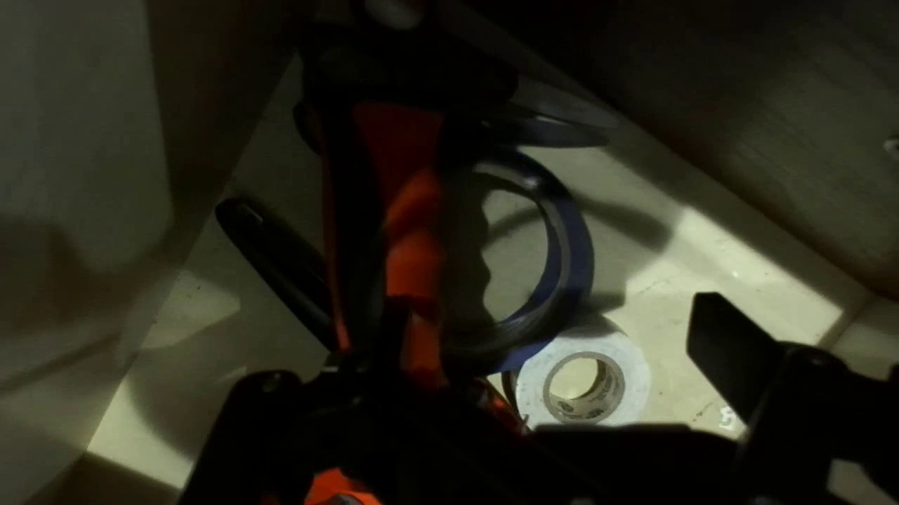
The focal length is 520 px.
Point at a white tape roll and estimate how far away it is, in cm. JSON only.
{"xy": [609, 405], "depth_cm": 22.7}
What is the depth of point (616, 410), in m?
0.23
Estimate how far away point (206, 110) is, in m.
0.15
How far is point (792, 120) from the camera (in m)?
0.13
